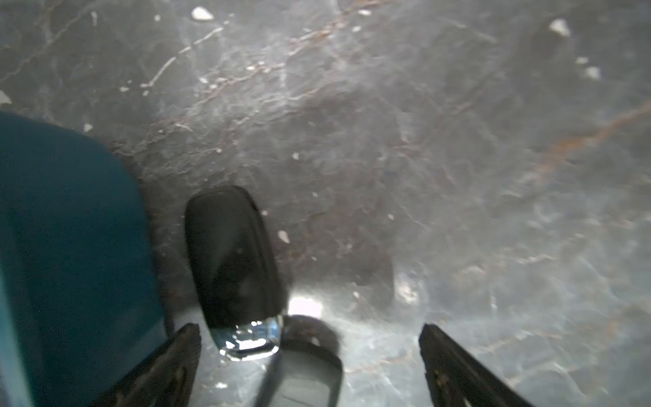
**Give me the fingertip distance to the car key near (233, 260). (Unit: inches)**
1.8 in

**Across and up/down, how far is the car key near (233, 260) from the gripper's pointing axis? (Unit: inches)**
1.4 in to the left; 0.9 in up

